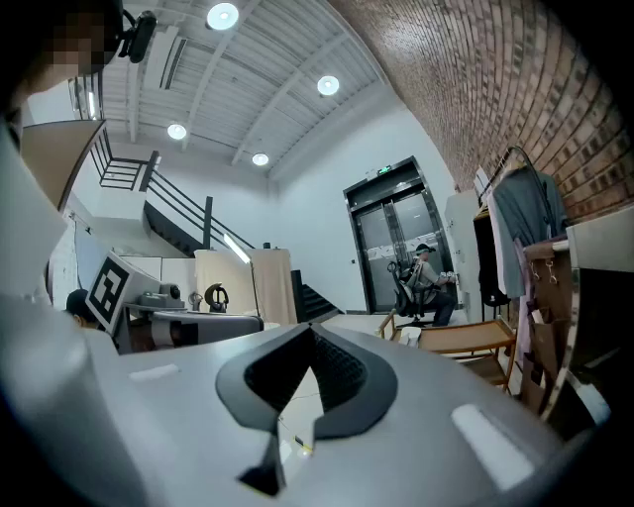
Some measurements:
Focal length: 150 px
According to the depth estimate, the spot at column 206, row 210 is 10.0 ft from the camera.
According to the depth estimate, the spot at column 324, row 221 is 13.9 ft from the camera.
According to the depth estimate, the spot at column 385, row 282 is 10.9 ft from the camera.
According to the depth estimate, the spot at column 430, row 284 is 5.7 ft from the camera.
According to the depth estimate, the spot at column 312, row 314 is 11.2 ft from the camera.
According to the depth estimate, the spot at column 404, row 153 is 9.2 ft from the camera.
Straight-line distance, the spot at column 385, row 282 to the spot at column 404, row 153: 10.1 ft.
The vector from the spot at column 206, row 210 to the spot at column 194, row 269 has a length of 4.7 ft.
